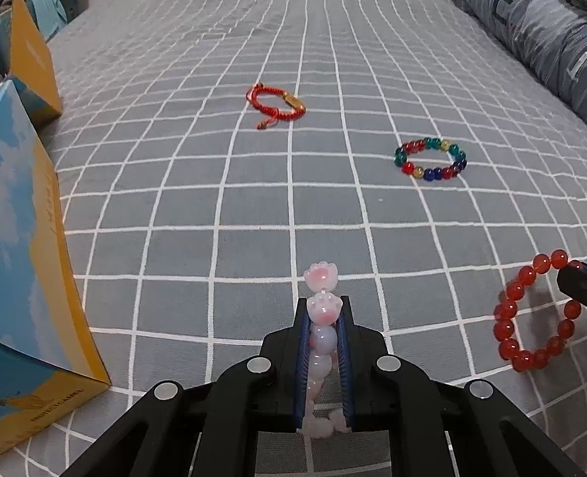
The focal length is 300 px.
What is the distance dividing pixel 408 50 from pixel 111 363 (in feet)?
2.017

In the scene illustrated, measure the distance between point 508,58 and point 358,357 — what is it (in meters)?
0.870

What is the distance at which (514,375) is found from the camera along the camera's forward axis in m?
0.135

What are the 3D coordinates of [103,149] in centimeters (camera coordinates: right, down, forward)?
(-19.6, -8.9, 25.1)

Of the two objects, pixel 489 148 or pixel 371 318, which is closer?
pixel 371 318

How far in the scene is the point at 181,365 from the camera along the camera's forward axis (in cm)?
14.6

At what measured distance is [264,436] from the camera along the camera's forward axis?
12.5 cm

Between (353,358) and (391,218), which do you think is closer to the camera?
(353,358)

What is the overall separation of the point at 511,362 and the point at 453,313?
0.055 meters

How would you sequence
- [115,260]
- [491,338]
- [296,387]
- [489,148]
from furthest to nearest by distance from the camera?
[489,148] > [115,260] > [491,338] > [296,387]

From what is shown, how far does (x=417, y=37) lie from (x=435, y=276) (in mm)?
598

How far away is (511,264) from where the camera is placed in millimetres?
181

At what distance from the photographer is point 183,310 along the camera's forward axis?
16.5cm

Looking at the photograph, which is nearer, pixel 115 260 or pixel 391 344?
pixel 391 344

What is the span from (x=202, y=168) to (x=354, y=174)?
4.76 inches

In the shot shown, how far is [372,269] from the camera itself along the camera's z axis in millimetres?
180

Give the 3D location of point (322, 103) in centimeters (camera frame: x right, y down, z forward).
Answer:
(2.8, -14.4, 29.4)

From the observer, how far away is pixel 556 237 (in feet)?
0.640

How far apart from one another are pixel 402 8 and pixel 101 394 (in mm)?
987

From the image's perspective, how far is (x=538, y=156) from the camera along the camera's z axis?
0.856 feet

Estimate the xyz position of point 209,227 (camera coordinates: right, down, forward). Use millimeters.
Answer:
(-57, -7, 196)

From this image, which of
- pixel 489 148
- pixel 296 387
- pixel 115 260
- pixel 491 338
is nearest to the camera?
pixel 296 387

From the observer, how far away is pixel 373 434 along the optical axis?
0.405 feet
